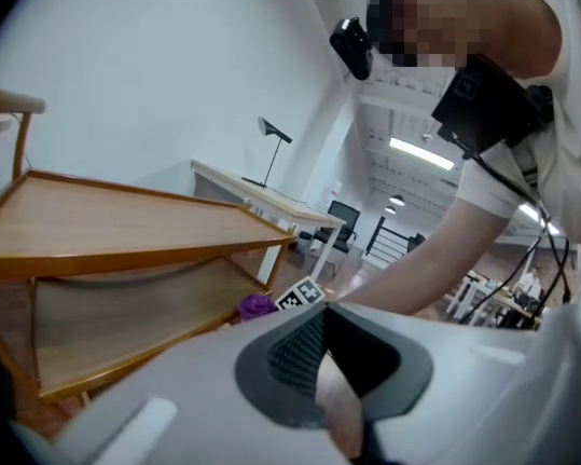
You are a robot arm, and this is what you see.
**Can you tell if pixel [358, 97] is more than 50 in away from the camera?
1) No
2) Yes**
2) Yes

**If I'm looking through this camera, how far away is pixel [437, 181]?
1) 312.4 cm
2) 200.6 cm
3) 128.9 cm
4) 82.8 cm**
1) 312.4 cm

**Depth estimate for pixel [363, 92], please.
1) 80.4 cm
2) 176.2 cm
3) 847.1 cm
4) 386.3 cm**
2) 176.2 cm

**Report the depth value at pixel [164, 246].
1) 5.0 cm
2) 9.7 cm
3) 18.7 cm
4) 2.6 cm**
3) 18.7 cm

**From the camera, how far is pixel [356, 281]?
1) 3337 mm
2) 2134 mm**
2) 2134 mm

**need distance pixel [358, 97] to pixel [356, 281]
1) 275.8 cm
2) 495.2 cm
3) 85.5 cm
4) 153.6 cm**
1) 275.8 cm

